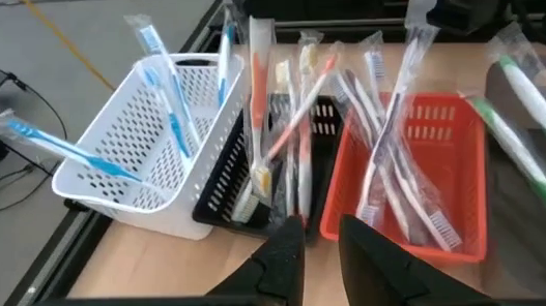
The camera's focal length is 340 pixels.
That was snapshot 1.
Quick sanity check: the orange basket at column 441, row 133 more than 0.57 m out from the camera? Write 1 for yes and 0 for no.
0
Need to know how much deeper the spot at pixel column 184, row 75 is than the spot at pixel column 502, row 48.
About 0.155 m.
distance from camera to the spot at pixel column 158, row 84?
About 0.389 m.
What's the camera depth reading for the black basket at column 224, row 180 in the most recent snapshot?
About 0.325 m.
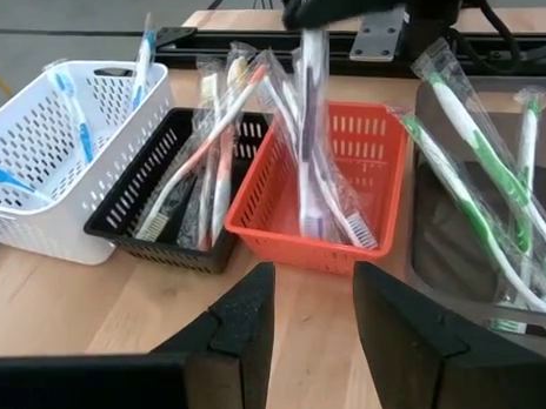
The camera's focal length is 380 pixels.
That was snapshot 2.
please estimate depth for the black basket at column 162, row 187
About 0.330 m.
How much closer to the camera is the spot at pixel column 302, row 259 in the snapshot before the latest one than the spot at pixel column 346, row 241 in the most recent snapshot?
0.191 m.
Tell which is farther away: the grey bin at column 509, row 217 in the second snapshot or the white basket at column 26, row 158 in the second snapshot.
The white basket.
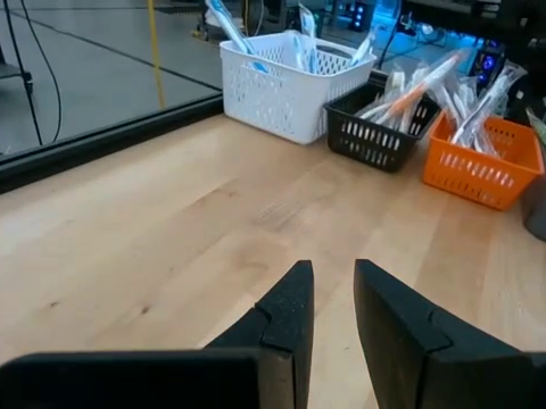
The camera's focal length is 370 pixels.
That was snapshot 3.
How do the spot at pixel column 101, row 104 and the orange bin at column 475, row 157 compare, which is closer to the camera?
The orange bin at column 475, row 157.
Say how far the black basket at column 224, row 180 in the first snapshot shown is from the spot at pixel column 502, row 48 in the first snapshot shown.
About 0.261 m.
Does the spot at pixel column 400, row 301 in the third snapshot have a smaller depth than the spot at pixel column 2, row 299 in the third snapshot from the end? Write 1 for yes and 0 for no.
1
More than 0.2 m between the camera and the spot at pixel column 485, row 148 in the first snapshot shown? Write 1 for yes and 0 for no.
1
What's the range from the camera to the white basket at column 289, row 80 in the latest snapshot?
About 0.395 m.
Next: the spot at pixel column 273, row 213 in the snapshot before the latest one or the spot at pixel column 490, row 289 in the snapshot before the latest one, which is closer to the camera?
The spot at pixel column 490, row 289 in the snapshot before the latest one.
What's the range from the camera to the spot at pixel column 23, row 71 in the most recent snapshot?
About 2.583 m.
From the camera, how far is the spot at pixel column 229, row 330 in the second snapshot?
About 0.066 m.
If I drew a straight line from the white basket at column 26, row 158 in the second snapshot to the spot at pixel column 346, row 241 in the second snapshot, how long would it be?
About 0.327 m.
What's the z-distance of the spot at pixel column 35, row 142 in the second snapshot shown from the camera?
About 0.386 m.
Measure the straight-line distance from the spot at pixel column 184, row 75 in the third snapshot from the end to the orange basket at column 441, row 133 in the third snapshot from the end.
About 0.294 m.
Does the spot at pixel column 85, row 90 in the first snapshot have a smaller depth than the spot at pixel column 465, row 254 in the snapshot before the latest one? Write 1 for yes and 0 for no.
0
